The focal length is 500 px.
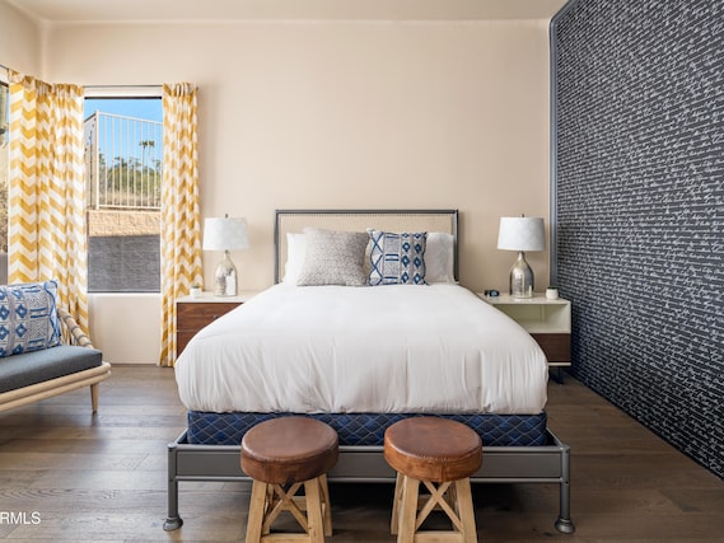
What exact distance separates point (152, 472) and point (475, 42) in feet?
13.0

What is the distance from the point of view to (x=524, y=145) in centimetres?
429

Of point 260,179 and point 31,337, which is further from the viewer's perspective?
point 260,179

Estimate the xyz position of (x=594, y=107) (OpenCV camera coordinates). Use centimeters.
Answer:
(165, -116, 356)

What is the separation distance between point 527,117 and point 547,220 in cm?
89

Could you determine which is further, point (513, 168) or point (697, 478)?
point (513, 168)

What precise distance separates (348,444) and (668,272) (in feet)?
6.54

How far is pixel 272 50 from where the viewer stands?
14.0 feet

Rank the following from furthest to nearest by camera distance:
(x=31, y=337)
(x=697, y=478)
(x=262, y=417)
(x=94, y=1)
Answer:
(x=94, y=1) → (x=31, y=337) → (x=697, y=478) → (x=262, y=417)

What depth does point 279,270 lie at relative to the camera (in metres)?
4.27

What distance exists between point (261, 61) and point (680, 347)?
12.2ft

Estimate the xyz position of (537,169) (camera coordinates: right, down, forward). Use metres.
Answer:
(1.50, -0.87, 4.30)

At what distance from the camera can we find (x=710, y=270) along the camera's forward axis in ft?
7.81

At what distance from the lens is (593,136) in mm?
3586

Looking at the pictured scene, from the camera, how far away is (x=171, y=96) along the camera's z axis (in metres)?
4.18

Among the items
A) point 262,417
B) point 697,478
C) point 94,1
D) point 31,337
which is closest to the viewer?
point 262,417

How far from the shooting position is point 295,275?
379 centimetres

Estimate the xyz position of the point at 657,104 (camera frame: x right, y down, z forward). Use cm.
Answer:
(165, -93, 282)

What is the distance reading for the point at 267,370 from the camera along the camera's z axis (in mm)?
1935

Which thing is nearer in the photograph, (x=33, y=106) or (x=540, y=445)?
(x=540, y=445)

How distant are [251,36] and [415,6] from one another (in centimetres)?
140

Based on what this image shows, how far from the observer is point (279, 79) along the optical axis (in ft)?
14.0

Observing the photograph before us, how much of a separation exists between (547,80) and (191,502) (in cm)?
408
